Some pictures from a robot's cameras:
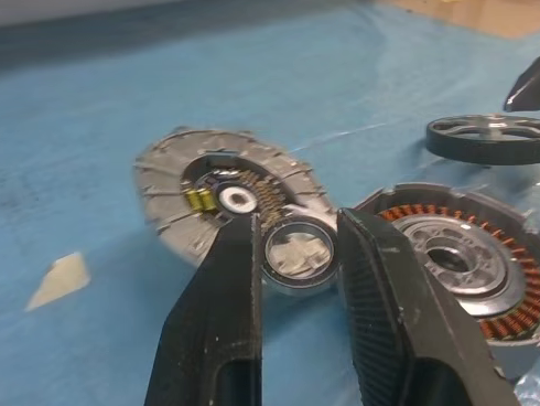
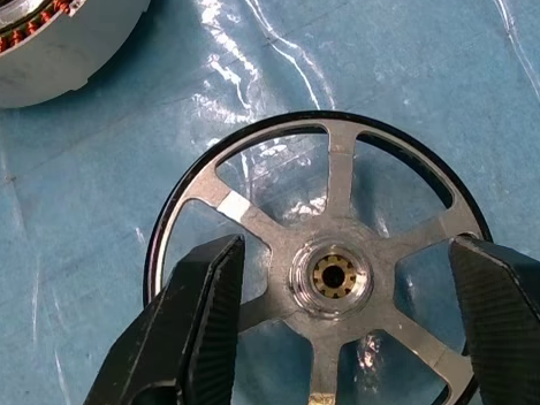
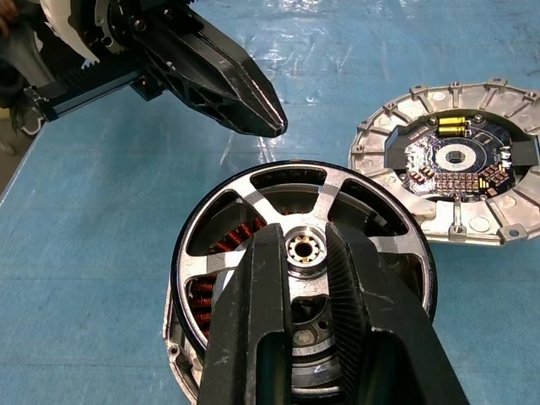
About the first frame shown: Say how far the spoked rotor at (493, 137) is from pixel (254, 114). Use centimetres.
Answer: Roughly 17.6 centimetres
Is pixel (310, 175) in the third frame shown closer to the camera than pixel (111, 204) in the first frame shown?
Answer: Yes
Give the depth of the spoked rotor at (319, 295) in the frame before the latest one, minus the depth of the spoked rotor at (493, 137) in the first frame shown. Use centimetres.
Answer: -17.5 centimetres
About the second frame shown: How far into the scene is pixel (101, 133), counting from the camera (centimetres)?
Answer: Roughly 16.0 centimetres
